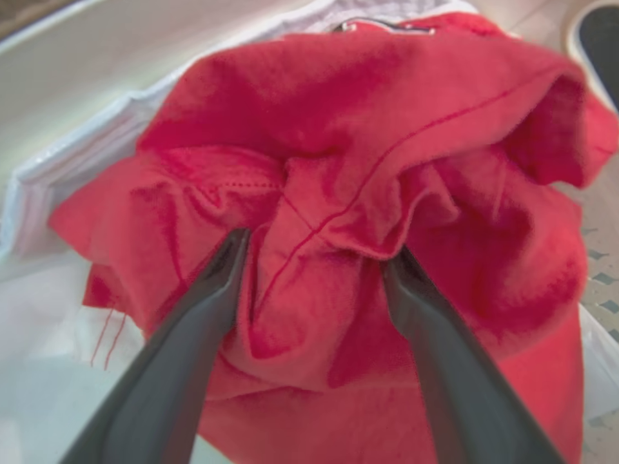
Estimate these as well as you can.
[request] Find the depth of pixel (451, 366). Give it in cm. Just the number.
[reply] 6.4
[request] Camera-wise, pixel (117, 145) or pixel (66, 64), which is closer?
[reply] pixel (66, 64)
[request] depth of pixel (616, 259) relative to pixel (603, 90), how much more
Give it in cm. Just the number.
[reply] 2.4
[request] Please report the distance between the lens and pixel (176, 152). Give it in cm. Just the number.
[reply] 10.0
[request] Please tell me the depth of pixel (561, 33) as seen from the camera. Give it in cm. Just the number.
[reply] 9.7
